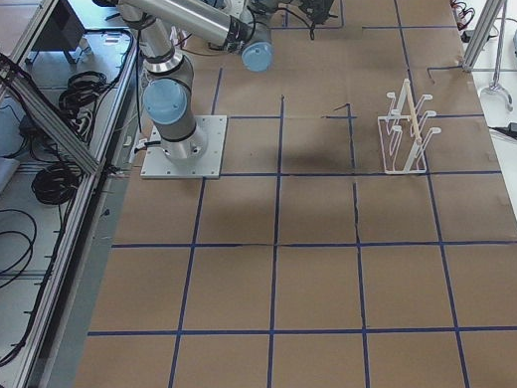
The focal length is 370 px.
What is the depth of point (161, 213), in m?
1.115
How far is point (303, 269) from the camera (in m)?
1.026
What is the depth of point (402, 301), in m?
0.979
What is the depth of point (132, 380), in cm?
89.2
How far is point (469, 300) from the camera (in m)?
0.978
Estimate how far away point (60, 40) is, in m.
2.232
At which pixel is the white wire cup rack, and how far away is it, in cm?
(404, 140), 122.7 cm
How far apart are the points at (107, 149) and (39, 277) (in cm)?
75.7
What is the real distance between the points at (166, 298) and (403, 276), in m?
0.647
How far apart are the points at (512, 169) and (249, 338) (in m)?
1.021
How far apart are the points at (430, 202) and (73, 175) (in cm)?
182.9
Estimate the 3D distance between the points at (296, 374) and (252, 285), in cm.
25.4
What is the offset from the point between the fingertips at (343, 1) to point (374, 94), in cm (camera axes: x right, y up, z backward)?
13.4, -21.1, -25.0
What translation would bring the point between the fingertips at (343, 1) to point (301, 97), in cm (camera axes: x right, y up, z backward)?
-13.4, -22.8, -24.1
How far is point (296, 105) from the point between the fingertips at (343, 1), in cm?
37.4
